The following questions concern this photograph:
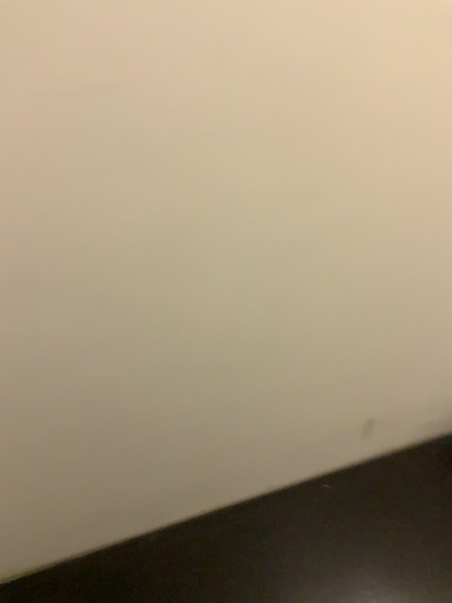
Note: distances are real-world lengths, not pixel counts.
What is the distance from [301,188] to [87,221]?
0.28 m

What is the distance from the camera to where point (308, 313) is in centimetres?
85

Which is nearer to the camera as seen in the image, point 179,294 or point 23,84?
point 23,84

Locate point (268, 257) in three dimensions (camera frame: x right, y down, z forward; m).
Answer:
(0.06, -0.06, 0.74)

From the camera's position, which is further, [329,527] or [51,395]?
[329,527]

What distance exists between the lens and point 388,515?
3.85 ft

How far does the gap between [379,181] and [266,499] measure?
0.84 m

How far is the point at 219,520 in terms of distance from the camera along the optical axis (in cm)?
120

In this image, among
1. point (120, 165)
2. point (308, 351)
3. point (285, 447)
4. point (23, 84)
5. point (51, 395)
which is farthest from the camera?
point (285, 447)

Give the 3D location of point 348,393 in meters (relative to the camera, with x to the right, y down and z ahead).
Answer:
(0.26, 0.21, 1.06)

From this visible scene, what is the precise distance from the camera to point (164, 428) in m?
0.95

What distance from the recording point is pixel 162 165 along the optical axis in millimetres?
597

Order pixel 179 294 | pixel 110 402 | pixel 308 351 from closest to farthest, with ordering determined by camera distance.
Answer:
1. pixel 179 294
2. pixel 110 402
3. pixel 308 351

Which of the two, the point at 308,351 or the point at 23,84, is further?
the point at 308,351

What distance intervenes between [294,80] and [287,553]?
3.27ft

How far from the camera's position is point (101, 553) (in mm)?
1172

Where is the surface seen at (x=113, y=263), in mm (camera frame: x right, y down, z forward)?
(-148, -41, 669)

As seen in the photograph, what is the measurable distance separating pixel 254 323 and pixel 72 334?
0.28 meters

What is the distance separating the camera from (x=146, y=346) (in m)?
0.79

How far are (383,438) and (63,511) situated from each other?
2.48 ft

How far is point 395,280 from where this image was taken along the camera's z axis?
861 mm

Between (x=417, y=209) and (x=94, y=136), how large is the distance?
0.48 metres

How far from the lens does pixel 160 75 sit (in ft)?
1.73
